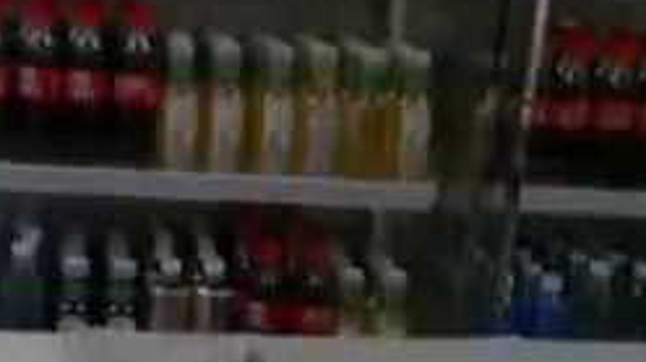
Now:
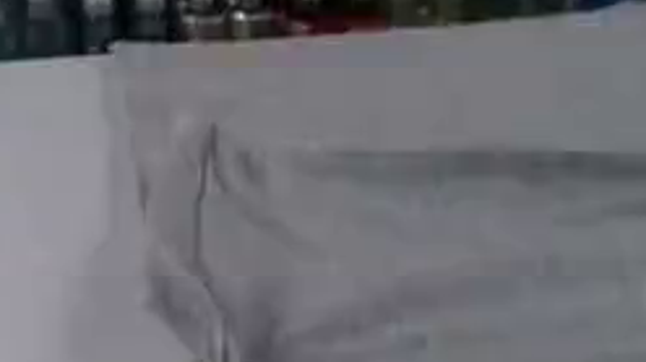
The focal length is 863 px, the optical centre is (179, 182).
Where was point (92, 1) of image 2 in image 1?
[71, 263]
